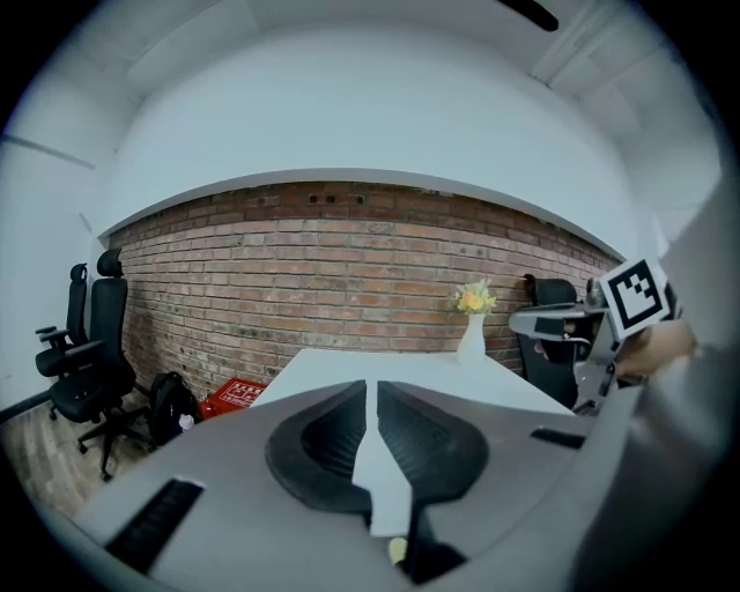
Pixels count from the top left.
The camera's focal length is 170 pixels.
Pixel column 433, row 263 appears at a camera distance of 69.0 centimeters.
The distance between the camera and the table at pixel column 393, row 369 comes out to 57.8 centimeters.
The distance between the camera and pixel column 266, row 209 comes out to 65.8 centimeters.
